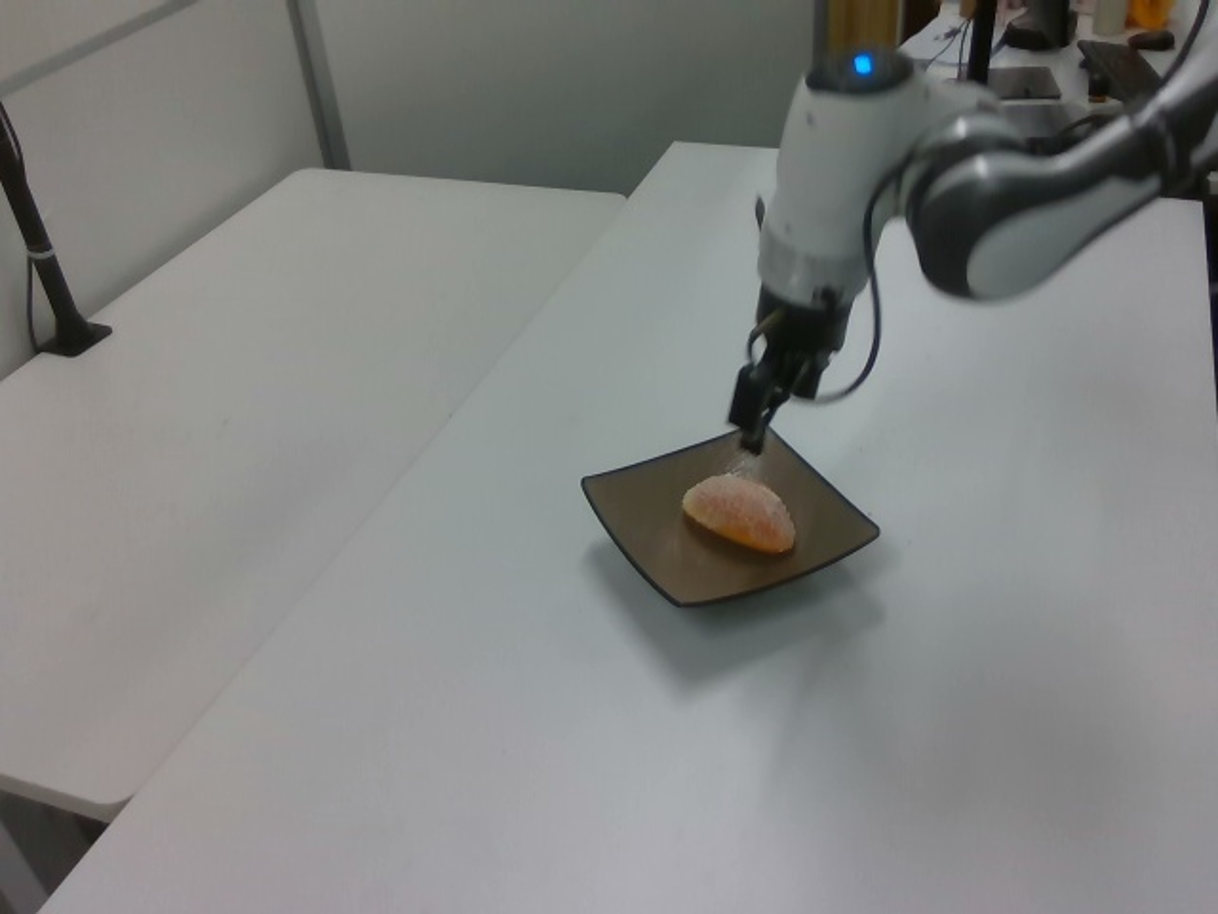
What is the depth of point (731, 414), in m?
0.962
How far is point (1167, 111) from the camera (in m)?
0.731
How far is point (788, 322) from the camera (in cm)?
91.3
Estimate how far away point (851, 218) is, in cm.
83.0
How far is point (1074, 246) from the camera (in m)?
0.773
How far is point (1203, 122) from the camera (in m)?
0.733
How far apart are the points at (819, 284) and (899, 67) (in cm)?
16.5
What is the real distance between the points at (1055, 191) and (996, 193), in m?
0.037
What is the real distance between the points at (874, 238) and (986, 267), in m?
0.114
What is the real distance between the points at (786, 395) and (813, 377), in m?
0.086
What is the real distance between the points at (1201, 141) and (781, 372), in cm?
34.1
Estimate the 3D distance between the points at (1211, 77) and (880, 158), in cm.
20.6
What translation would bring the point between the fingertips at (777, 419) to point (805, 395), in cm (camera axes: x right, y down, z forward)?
2.9, -2.3, 2.1
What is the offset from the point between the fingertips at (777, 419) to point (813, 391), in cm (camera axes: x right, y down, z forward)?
3.5, -2.6, 1.2
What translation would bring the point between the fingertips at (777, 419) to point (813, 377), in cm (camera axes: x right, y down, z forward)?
3.3, -3.8, 0.2
